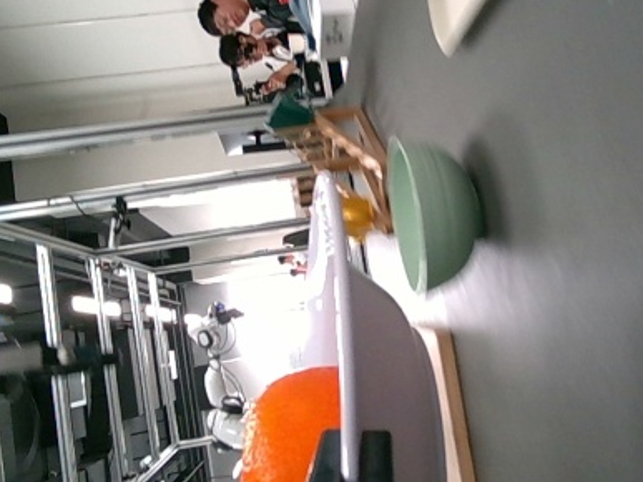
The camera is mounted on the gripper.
* **the spot at pixel (397,476) observed depth:** 6.3 inches
* **range to the spot at pixel (377,170):** 38.1 inches
* **farther object (the spot at pixel (397,98) | the spot at pixel (431,60)):** the spot at pixel (397,98)
* **depth at the spot at pixel (422,72):** 25.1 inches
* **spatial distance the spot at pixel (422,72) to the spot at pixel (431,60):** 1.5 inches
* **more distant of the spot at pixel (326,123) / the spot at pixel (635,133):** the spot at pixel (326,123)
